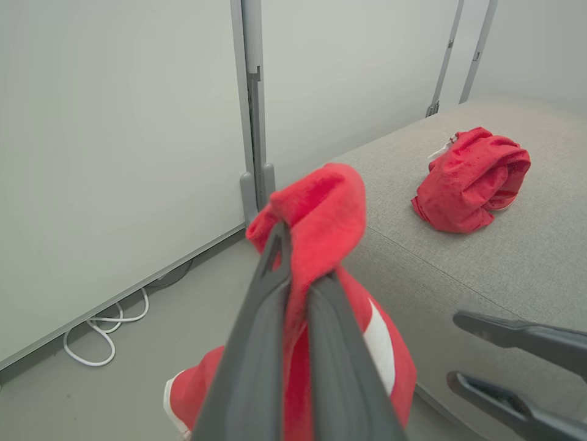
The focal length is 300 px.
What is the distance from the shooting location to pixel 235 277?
2.760 ft

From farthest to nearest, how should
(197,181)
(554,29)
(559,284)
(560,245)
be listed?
(554,29)
(197,181)
(560,245)
(559,284)

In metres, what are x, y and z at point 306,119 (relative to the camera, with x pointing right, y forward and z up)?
(0.041, 0.884, 0.303)

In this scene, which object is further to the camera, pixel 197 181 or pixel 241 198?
pixel 241 198

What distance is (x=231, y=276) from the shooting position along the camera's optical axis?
84.5cm

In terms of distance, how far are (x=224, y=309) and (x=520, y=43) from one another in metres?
1.419

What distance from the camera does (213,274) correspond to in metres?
0.850

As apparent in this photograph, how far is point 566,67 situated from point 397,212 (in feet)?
3.591

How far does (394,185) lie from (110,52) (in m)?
0.532

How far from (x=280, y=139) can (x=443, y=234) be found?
0.552 metres

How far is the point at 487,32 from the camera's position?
1144mm

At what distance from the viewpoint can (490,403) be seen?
0.116 meters

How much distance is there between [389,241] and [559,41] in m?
1.157

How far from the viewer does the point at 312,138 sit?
942 mm

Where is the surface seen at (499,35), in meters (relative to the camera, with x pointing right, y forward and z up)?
(0.827, 1.114, 0.744)

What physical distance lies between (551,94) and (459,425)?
1.209 meters

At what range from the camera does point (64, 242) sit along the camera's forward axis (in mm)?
566

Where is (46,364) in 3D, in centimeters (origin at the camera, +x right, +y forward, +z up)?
(-54.0, 64.8, -31.6)

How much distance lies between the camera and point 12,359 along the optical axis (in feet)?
1.929

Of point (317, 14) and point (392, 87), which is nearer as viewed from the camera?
point (317, 14)

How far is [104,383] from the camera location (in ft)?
2.032

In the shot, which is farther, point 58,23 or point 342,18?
point 342,18

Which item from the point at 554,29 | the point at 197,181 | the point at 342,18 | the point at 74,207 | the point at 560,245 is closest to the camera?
the point at 560,245
